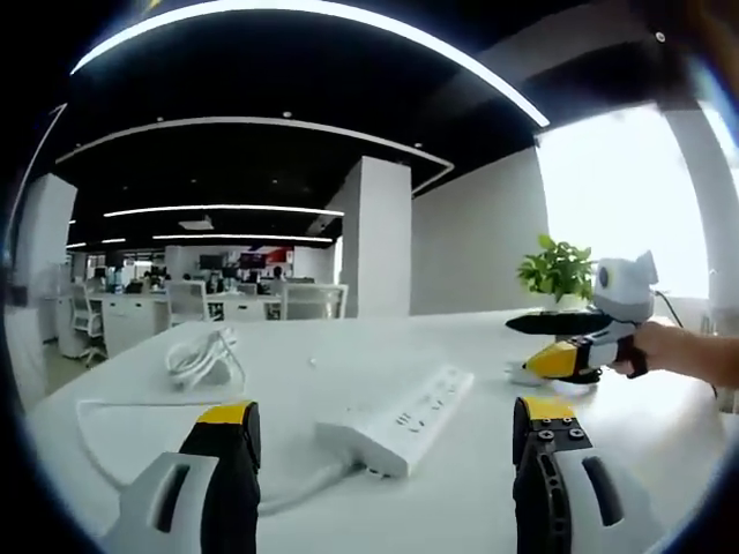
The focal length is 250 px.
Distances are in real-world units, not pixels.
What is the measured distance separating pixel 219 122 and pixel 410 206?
8.721 feet

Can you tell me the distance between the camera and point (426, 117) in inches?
82.46

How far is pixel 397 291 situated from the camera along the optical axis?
10.115 feet

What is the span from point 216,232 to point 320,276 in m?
2.793

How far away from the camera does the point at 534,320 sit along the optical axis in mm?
261

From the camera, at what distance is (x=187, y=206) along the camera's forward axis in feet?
11.281

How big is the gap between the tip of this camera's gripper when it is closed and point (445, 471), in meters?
0.104

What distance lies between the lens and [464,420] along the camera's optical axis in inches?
8.71

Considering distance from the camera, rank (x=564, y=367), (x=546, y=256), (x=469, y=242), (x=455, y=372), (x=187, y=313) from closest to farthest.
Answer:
(x=564, y=367), (x=455, y=372), (x=546, y=256), (x=187, y=313), (x=469, y=242)

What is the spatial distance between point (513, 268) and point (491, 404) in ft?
8.228

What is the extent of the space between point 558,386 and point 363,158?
10.410 ft

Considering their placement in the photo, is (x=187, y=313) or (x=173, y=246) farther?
(x=173, y=246)

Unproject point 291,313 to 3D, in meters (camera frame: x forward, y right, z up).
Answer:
(1.512, -0.581, -0.144)

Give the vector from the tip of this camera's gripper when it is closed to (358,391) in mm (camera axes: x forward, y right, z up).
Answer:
(177, -27, -82)

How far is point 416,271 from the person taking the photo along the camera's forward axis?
3.966 m

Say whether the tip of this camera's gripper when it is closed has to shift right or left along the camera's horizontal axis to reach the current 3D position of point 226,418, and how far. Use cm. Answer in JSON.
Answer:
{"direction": "left", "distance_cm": 6.4}

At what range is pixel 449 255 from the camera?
3.272 metres

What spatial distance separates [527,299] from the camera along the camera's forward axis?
7.222ft

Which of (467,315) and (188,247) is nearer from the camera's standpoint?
(467,315)

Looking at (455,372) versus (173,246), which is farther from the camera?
(173,246)

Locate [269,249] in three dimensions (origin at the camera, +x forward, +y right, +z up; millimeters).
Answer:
(4961, -2464, 915)

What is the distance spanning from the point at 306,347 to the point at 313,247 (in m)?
5.221

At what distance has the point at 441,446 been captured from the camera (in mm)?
181

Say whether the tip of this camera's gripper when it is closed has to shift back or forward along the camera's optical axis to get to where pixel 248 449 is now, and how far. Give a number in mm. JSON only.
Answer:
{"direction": "back", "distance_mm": 52}

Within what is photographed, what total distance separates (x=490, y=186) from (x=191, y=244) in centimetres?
598.5

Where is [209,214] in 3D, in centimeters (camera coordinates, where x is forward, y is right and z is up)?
(410.7, -367.9, 165.7)

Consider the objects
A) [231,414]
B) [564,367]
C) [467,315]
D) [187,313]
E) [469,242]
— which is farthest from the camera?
[469,242]
